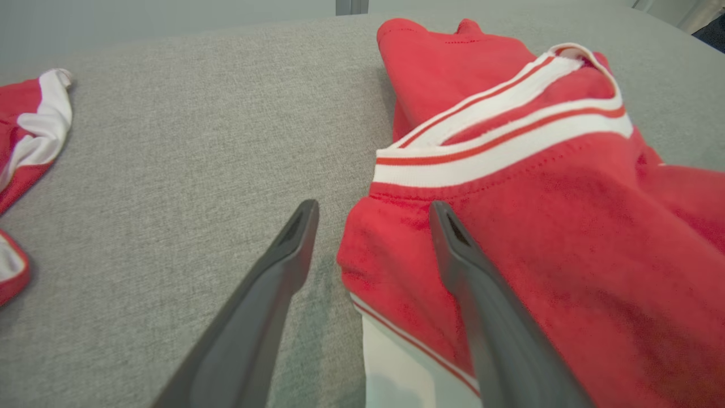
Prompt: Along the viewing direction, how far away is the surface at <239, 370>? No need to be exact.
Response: 6 cm

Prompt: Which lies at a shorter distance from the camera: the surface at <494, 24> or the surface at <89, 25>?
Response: the surface at <494, 24>

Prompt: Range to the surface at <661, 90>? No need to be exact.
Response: 26 cm

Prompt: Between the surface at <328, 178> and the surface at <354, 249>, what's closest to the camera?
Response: the surface at <354, 249>

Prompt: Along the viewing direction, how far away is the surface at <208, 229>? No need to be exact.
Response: 14 cm

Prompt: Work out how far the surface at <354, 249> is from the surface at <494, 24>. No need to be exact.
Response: 34 cm

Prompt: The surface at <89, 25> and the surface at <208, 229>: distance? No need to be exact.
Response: 58 cm

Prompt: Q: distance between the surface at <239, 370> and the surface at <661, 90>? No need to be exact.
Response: 41 cm

